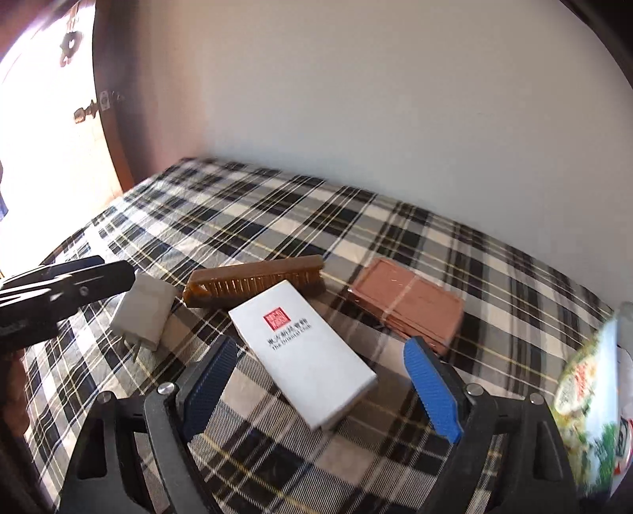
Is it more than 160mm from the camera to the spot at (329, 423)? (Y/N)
N
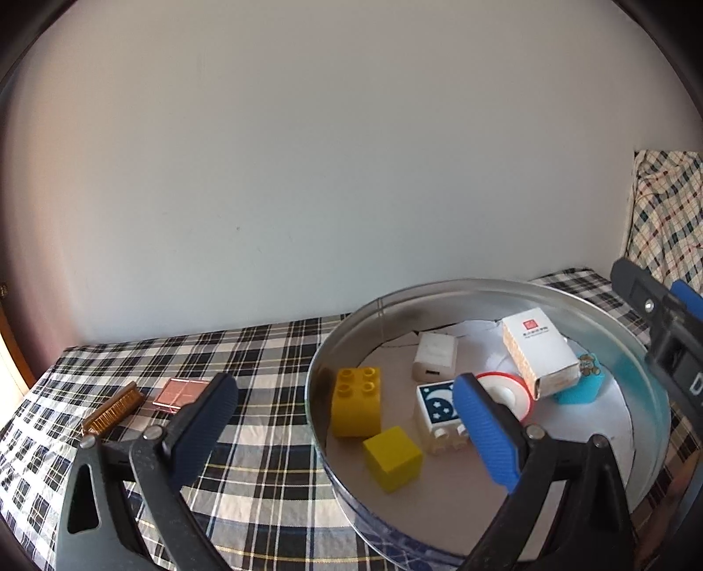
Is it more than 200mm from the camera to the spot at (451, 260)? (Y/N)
Y
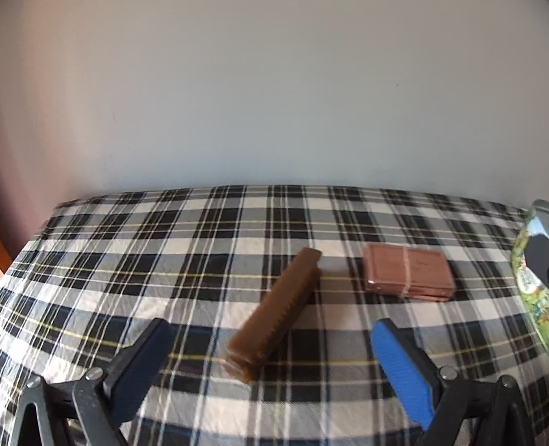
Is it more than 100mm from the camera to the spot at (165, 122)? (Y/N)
Y
